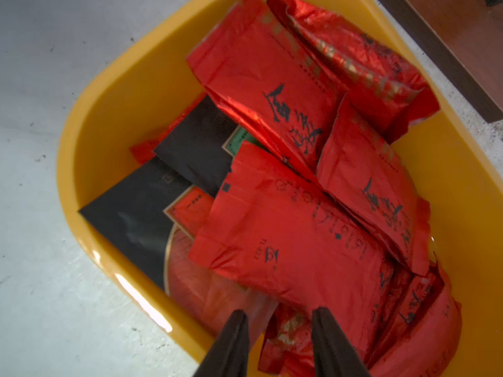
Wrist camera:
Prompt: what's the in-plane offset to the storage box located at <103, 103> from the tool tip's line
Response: Left by 70 mm, then up by 78 mm.

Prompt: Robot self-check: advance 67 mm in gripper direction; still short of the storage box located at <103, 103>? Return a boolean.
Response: False

